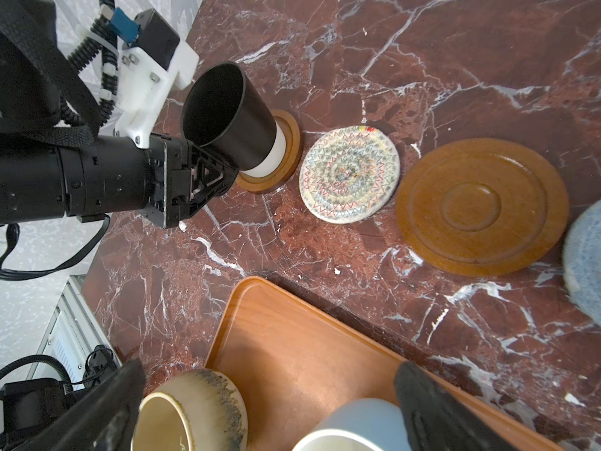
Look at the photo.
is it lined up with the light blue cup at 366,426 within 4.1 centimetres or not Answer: nope
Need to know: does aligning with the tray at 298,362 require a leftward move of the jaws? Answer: nope
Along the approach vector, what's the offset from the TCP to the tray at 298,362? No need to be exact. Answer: 4 inches
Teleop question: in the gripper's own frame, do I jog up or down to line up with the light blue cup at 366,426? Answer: down
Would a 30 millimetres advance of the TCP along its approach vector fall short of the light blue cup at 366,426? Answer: nope
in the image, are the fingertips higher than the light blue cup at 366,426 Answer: yep
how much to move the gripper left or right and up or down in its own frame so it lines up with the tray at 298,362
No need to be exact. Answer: right: 1 inch / down: 6 inches
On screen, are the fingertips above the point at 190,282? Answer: nope
